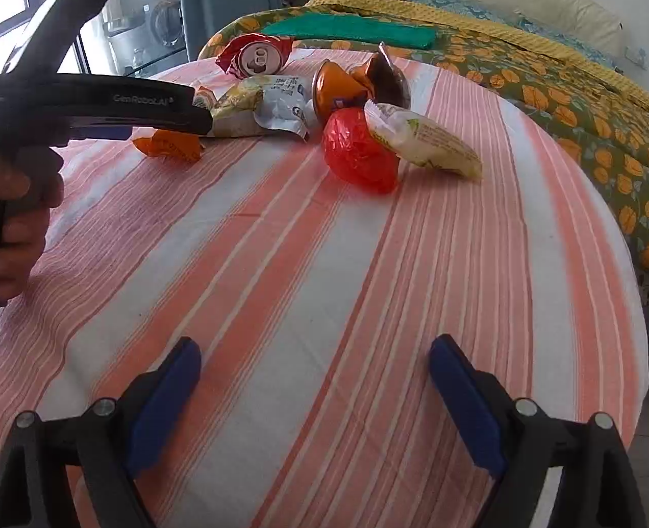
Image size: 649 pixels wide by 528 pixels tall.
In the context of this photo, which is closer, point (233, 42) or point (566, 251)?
point (566, 251)

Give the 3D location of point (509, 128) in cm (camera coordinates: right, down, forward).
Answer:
(19.2, -13.8, 26.0)

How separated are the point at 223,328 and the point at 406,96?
17.5 centimetres

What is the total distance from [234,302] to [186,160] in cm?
13.4

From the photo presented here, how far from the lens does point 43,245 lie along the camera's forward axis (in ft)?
0.45

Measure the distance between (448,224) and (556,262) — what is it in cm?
7.2

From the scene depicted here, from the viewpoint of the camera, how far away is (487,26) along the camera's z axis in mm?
761

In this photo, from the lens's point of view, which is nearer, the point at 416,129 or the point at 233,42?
the point at 416,129

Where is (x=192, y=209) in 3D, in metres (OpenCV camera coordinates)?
(-0.077, -0.032, 0.171)

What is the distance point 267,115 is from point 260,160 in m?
0.04

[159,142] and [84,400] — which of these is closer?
[84,400]

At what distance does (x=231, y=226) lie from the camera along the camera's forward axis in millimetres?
161

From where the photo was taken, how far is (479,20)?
31.48 inches

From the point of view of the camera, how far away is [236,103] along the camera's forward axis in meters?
0.21

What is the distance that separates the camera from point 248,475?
86 mm

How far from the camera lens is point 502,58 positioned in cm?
47.4

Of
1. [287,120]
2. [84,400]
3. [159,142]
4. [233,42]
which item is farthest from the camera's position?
[233,42]

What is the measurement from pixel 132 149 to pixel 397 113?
0.733ft

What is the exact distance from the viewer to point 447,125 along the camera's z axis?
24.9 centimetres

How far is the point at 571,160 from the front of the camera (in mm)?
234

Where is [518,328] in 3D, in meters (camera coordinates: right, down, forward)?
(0.089, 0.029, 0.122)

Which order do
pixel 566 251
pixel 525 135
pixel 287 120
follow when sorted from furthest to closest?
pixel 525 135, pixel 287 120, pixel 566 251
